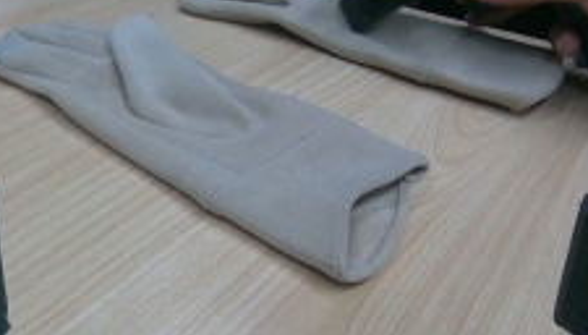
Taking the spot at <346, 184> as the closer one, how much farther is the spot at <474, 82>? Tell me briefly.
76 mm more distance.
Work out how far the spot at <241, 113> is from the camera's viewpoint. Tell me briefly.
Looks like 272 mm.
I want the one farther from the camera, the spot at <220, 181> or the spot at <192, 333>. Tell me briefly.
the spot at <220, 181>
